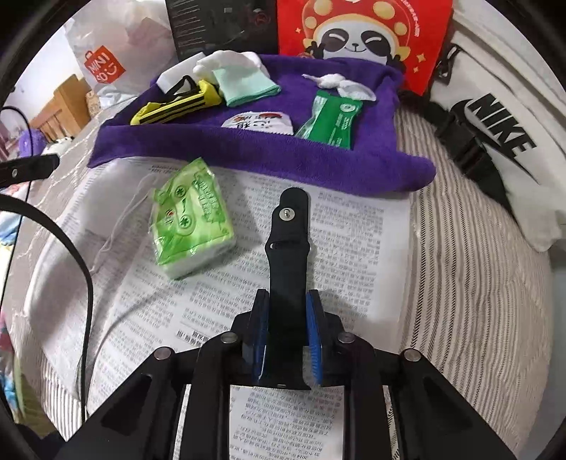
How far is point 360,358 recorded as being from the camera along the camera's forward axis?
6.6 centimetres

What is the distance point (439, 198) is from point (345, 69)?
0.677 feet

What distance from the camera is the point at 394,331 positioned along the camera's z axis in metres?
0.115

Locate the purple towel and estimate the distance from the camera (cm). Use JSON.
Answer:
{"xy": [248, 149], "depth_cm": 15.3}

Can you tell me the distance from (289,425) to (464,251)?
0.182 metres

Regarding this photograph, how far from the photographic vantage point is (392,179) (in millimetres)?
131

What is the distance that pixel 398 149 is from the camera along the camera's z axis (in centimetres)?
19.1

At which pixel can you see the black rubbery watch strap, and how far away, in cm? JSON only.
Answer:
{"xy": [288, 255], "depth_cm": 13.4}

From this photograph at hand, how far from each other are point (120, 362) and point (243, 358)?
0.377 ft

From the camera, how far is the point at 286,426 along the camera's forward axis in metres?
0.091

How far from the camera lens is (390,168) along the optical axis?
126 millimetres

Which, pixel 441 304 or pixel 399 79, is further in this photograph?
pixel 399 79

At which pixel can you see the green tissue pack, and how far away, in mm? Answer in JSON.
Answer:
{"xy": [191, 219], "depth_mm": 127}

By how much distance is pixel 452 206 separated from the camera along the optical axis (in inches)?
6.25

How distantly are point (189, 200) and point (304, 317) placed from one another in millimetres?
104

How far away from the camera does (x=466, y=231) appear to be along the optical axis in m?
0.148

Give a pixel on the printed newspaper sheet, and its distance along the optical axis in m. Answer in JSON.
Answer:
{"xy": [357, 226], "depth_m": 0.148}

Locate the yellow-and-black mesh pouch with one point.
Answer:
[177,104]

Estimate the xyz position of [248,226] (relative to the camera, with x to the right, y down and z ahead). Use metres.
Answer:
(-0.027, -0.009, 0.150)

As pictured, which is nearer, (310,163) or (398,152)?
(398,152)

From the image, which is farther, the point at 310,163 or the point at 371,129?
the point at 371,129

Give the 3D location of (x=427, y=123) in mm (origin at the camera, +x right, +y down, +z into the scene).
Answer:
(192, -161, 223)
